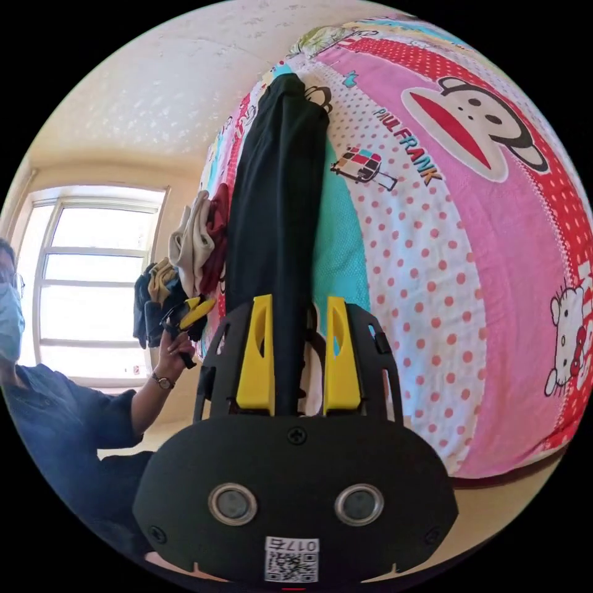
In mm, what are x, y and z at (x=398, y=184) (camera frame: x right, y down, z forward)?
(116, -134, 147)

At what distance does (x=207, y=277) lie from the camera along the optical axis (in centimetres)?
51.9

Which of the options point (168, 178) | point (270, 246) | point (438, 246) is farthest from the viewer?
point (168, 178)

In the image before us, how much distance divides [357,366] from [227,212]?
0.578m

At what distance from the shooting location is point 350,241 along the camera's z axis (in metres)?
0.196

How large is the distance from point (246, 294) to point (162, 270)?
20.38 inches

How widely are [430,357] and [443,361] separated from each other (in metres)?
0.013

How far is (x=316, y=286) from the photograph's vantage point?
0.232 meters

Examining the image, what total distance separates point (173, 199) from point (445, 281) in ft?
6.818

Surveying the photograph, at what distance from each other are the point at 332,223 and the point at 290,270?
0.086m

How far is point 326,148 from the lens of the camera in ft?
0.729

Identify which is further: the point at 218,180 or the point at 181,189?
the point at 181,189

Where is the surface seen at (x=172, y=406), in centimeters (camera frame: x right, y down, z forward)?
(-109.3, 90.6, 111.4)

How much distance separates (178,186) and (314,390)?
214.4 cm

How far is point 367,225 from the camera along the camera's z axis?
7.09 inches

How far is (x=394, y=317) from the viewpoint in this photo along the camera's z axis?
152 millimetres

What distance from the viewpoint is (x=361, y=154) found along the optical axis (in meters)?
0.179

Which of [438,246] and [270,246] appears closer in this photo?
[438,246]

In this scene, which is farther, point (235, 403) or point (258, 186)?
point (258, 186)

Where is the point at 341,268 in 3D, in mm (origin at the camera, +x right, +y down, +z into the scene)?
(55, -42, 205)

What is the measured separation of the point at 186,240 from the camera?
0.428 m

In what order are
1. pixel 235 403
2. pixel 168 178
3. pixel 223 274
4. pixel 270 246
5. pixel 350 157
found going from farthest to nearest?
pixel 168 178, pixel 223 274, pixel 270 246, pixel 350 157, pixel 235 403

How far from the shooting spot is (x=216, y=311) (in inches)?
20.83
